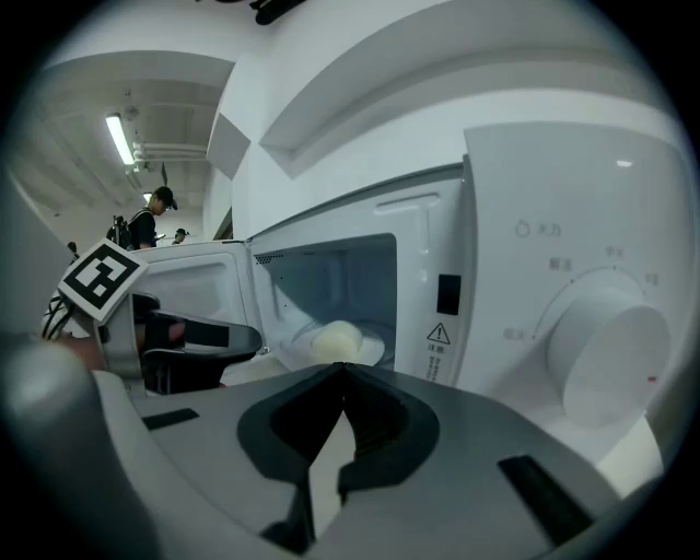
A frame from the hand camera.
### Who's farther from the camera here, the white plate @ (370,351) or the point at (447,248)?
That's the white plate @ (370,351).

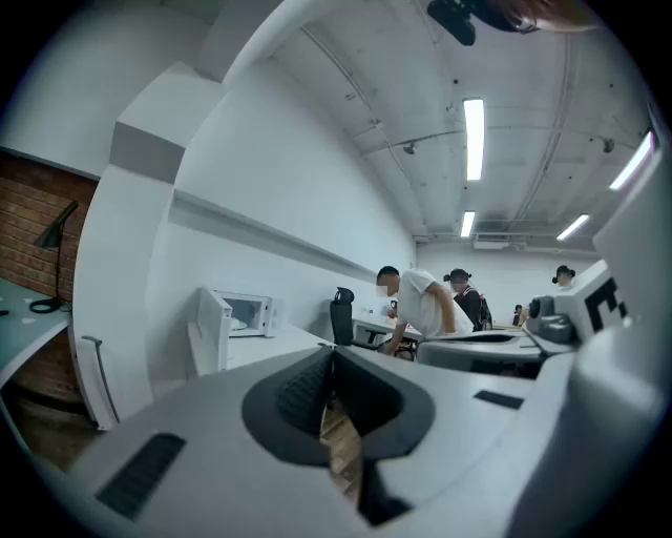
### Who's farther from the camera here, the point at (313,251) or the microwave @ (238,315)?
That's the point at (313,251).

